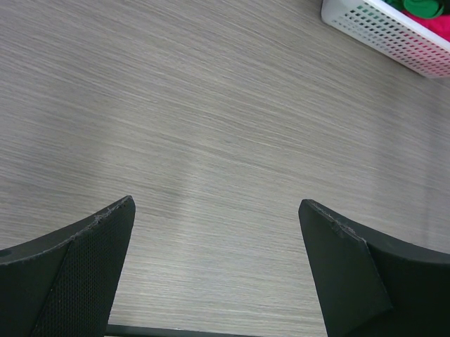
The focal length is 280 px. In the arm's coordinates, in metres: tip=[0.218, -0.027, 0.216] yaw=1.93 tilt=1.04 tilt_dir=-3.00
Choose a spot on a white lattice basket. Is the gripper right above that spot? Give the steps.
White lattice basket: at (370, 21)
Spot straight below the gripper: (165, 204)
Gap right in the image ≈ 0.284 m
Gap up in the image ≈ 0.268 m
Image right, in the arm's axes = (cos(yaw), sin(yaw)) = (cos(1.93), sin(1.93)) = (-0.352, 0.936)
Image up, in the arm's axes = (-sin(yaw), cos(yaw)) = (-0.936, -0.352)
Move = gap right × image right + gap up × image up = 0.284 × (-0.352, 0.936) + 0.268 × (-0.936, -0.352) = (-0.351, 0.171) m
New position = tip + move = (0.218, -0.027) + (-0.351, 0.171) = (-0.133, 0.144) m
Length of the move = √((-0.351)² + 0.171²) = 0.390 m
Lined up (within 0.02 m)? 0.390 ≥ 0.02, so no
